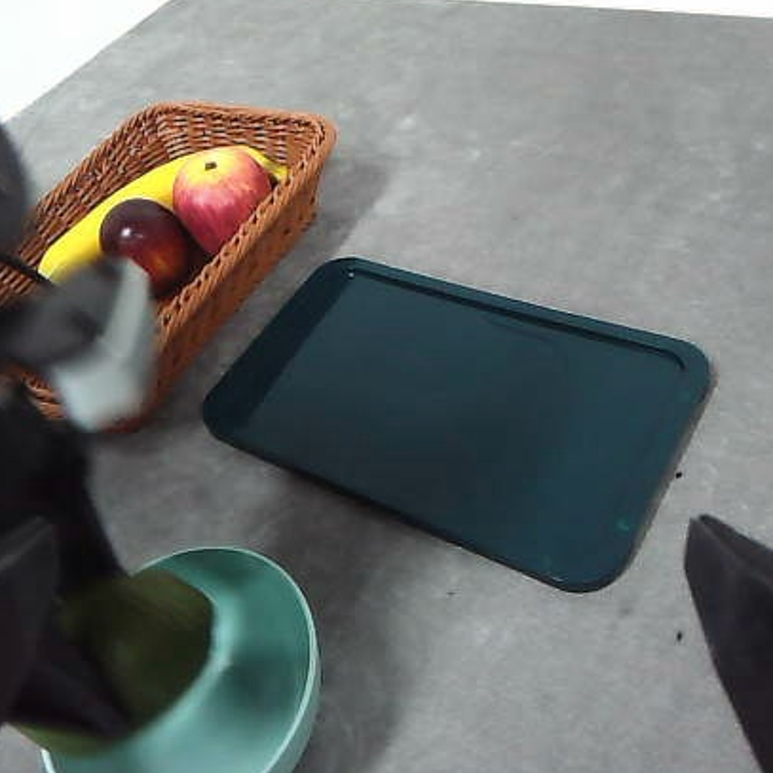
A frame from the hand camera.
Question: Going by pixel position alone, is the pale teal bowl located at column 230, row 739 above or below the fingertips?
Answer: below

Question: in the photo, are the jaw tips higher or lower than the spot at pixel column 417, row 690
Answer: higher

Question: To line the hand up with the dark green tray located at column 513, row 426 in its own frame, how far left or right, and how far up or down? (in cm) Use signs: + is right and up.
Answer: (7.9, -14.5)

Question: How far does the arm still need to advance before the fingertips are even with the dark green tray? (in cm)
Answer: 32.1

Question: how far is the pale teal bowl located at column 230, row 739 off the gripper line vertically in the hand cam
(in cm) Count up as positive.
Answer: -23.2

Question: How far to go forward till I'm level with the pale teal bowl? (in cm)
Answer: 18.7

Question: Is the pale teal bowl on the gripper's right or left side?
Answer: left

